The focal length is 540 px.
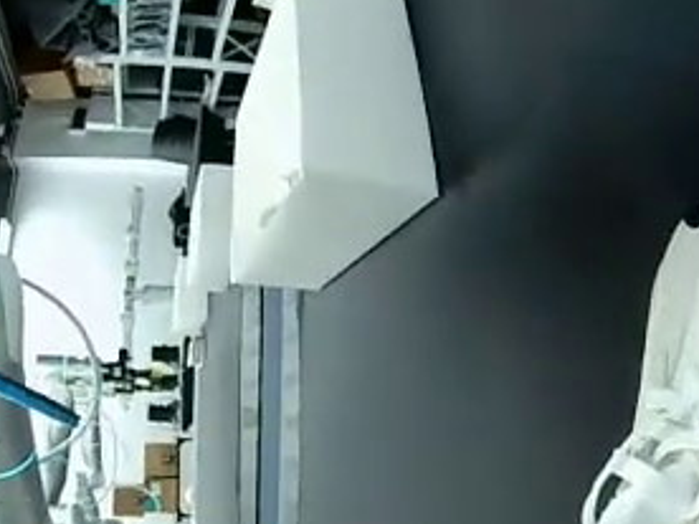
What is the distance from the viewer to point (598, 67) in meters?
0.323

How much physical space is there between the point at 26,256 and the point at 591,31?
5.048 metres

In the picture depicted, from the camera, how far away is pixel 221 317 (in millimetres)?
1874

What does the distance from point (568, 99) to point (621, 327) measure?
16.5 cm

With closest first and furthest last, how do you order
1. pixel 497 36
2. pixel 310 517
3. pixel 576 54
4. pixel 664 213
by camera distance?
pixel 664 213
pixel 576 54
pixel 497 36
pixel 310 517

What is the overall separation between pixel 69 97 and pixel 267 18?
1.972 metres

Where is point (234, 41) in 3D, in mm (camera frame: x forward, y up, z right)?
(4078, 1857, -854)

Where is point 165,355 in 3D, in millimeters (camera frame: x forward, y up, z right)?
(3861, -702, -1405)

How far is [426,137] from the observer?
1.764 ft

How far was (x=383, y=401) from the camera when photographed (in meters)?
0.594

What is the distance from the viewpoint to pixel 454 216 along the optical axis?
1.625 feet

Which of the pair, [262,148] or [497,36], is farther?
[262,148]

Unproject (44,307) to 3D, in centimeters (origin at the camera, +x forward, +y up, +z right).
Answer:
(423.2, -32.6, -273.5)

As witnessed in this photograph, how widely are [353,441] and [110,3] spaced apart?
3.521 metres

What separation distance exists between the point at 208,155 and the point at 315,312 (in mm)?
2942

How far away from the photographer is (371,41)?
557 millimetres

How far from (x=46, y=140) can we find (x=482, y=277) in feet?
17.057

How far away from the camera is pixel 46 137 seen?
451.6 cm

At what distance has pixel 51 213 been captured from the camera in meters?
4.470

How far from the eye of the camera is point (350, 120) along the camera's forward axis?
0.506 m

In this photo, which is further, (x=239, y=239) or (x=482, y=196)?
(x=239, y=239)

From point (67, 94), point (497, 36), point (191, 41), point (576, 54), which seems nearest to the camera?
point (576, 54)

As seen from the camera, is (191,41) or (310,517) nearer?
(310,517)
